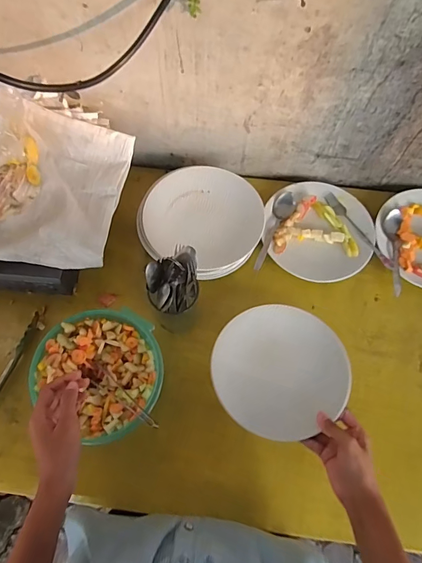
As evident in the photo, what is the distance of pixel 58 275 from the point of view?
0.606 m

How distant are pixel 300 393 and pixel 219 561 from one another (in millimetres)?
245

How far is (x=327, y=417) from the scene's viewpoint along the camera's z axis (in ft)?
1.822

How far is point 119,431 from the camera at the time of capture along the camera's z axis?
54.9 centimetres

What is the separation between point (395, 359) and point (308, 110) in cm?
43.0

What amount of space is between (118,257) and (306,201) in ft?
1.217

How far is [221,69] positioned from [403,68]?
0.808 feet

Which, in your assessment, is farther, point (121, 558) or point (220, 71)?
point (220, 71)

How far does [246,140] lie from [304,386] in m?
0.430

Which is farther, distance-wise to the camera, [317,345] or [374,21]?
[317,345]

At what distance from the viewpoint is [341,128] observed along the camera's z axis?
0.653m

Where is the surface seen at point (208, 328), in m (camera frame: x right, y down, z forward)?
(-0.004, 0.080, 0.670)

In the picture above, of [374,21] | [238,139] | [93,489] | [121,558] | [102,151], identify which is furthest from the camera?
[238,139]

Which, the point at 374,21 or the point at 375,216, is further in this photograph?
the point at 375,216

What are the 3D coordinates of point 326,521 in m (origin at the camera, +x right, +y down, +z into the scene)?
(0.165, 0.342, 0.568)

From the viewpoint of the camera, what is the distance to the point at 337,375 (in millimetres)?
578

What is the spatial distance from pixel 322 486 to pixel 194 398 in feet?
0.745

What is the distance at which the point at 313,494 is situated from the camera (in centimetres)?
58.3

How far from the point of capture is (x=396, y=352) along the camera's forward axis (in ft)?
2.191

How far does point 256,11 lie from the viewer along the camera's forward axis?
0.475 metres

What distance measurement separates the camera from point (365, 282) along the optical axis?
701 millimetres

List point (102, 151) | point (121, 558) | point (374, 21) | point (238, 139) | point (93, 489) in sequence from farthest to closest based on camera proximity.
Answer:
point (238, 139) → point (102, 151) → point (93, 489) → point (374, 21) → point (121, 558)

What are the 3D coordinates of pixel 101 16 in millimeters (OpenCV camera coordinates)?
(-142, -342, 494)
